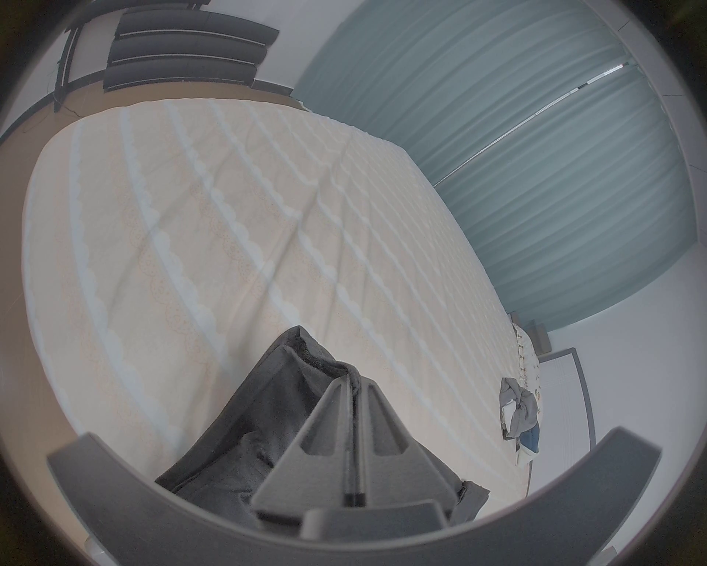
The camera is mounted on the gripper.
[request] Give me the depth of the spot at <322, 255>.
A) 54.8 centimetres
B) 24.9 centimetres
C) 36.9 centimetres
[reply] B
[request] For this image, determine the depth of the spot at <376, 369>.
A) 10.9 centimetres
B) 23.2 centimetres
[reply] B
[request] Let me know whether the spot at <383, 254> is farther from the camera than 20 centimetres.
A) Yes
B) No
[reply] A
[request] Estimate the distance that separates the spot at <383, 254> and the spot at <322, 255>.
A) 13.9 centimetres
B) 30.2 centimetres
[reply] A
